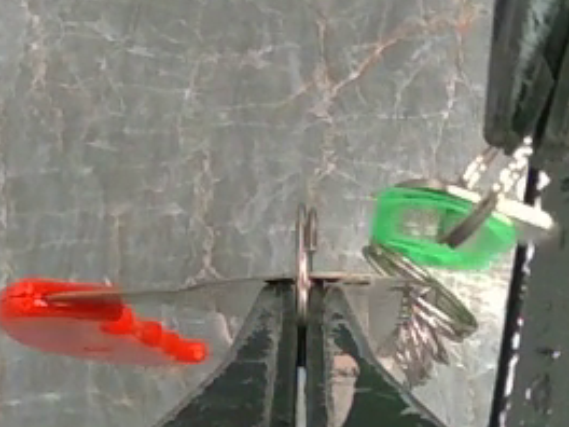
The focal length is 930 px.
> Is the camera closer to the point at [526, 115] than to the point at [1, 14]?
yes
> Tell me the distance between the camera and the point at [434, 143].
approximately 16.6 inches
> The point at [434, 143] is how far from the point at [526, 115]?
approximately 12.1 inches
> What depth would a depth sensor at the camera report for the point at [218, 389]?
approximately 4.0 inches
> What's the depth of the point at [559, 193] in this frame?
approximately 16.4 inches
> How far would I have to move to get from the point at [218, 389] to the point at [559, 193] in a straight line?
approximately 13.5 inches
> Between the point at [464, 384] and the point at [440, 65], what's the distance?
approximately 5.7 inches
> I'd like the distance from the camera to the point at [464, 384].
approximately 15.5 inches
